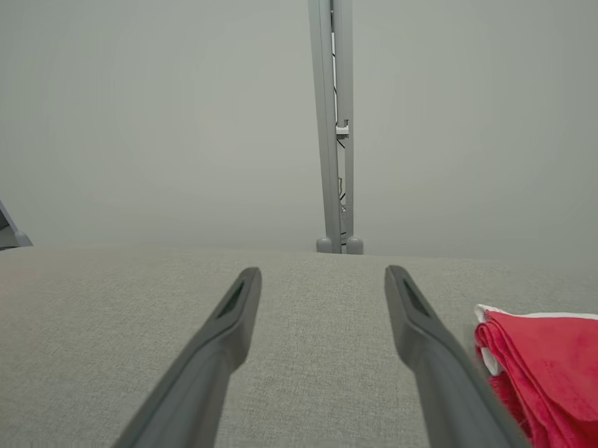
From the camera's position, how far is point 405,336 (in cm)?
7.9

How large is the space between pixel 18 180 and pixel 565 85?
1.278 m

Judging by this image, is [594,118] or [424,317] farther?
[594,118]

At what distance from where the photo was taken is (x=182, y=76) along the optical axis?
623mm

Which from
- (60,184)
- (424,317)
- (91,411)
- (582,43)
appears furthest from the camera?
(60,184)

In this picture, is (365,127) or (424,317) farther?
(365,127)

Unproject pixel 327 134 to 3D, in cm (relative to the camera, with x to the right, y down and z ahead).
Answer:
(5.8, -18.1, 61.6)

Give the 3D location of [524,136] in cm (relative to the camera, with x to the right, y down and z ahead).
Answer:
(41.2, -16.1, 53.1)

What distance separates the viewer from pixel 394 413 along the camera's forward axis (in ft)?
0.695

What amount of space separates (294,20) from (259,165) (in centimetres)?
28.4

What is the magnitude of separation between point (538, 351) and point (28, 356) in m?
0.435

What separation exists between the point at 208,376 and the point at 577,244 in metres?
0.800

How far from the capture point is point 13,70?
0.693 m

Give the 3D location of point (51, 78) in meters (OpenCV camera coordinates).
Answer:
(-0.547, -0.322, 0.684)

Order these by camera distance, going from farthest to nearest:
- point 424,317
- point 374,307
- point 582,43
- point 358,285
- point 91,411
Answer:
point 582,43 > point 358,285 > point 374,307 > point 91,411 > point 424,317

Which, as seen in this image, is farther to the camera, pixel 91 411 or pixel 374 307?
pixel 374 307

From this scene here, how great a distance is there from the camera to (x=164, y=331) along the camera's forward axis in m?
0.309

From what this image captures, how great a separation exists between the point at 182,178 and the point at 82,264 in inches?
12.64

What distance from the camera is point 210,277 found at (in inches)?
15.59

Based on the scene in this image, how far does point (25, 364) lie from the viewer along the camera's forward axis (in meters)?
0.288

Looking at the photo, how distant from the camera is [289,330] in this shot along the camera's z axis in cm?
29.3

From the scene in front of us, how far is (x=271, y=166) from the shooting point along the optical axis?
2.207 feet

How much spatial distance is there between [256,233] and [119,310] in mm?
433
